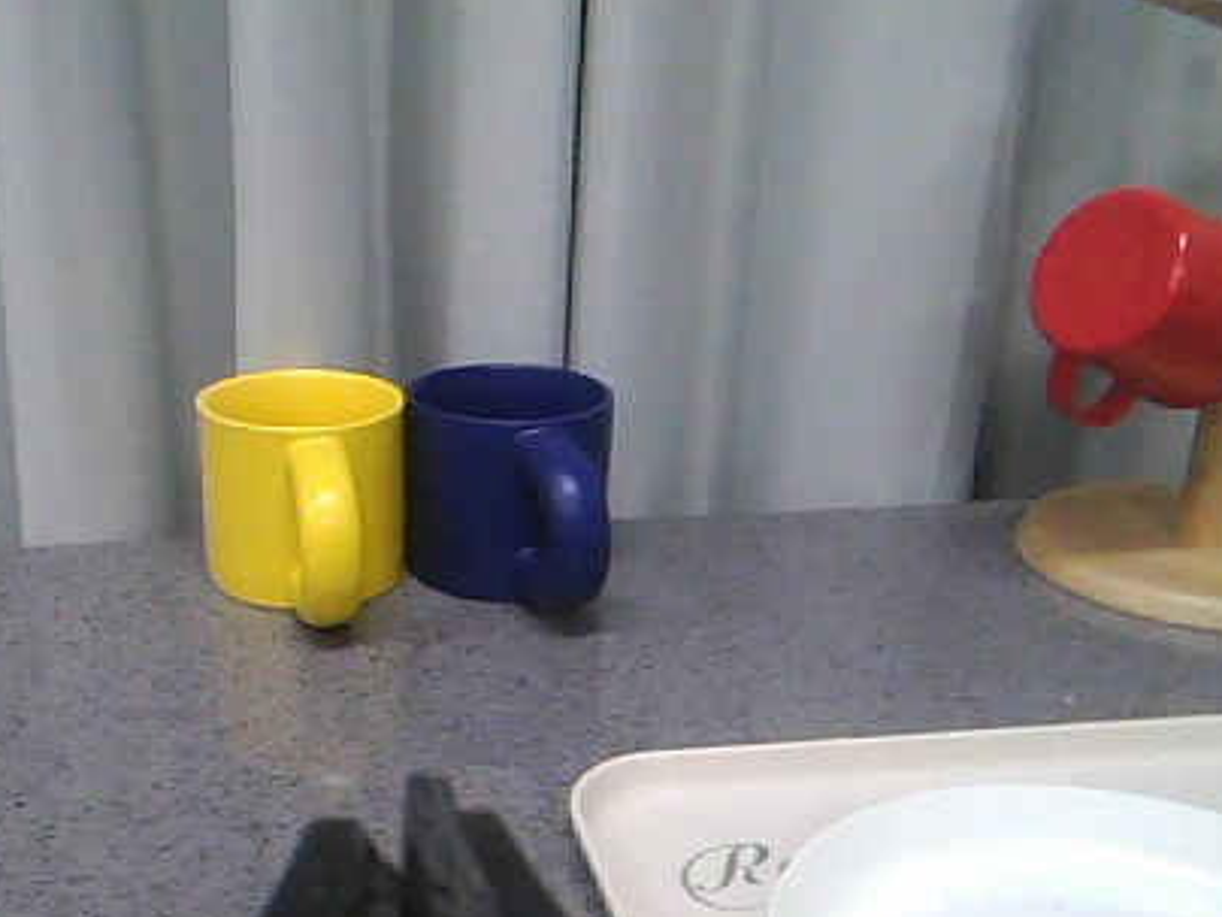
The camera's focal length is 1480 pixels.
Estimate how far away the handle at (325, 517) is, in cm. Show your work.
Physical size ≈ 7.5 cm
Endpoints: (325, 437), (325, 624)
Apparent size = 624 − 437 = 187 px
Distance from the camera = focal length × physical size / apparent size = 1480 × 7.5 / 187 = 59.4 cm
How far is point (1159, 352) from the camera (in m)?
0.557
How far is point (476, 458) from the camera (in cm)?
61.2
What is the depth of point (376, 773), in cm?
50.4
